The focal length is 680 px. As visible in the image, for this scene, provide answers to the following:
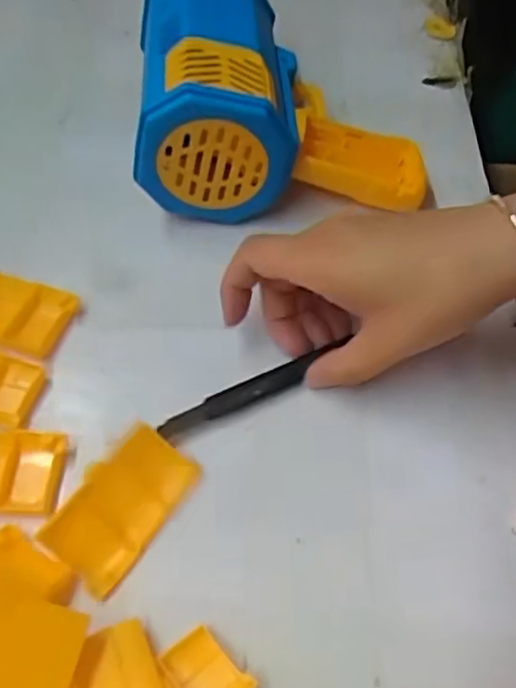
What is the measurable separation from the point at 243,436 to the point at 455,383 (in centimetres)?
10.6

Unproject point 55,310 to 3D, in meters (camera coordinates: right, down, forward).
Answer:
(-0.099, -0.016, 0.345)

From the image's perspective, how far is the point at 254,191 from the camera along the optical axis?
36.6cm

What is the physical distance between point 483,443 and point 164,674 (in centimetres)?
17.0

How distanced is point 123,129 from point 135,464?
24.0cm

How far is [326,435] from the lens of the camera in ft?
1.038

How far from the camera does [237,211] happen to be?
0.378m

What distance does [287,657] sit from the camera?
26.1 cm

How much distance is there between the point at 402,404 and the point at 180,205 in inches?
6.26

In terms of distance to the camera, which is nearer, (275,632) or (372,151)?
(275,632)

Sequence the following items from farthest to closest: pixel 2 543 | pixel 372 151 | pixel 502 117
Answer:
pixel 502 117, pixel 372 151, pixel 2 543

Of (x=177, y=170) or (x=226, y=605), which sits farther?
(x=177, y=170)

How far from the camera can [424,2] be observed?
20.67 inches

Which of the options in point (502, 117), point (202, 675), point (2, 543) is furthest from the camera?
point (502, 117)

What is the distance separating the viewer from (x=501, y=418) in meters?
0.313

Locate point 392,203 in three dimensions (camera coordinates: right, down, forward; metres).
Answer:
(0.076, -0.079, 0.380)

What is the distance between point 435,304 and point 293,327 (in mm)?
82

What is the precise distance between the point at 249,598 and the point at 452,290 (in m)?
0.151

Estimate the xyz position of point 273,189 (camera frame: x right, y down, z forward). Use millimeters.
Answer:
(9, -82, 367)

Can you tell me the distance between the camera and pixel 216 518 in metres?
0.295

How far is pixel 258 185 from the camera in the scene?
1.190ft

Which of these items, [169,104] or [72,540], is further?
[169,104]

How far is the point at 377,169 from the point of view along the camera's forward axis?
381mm
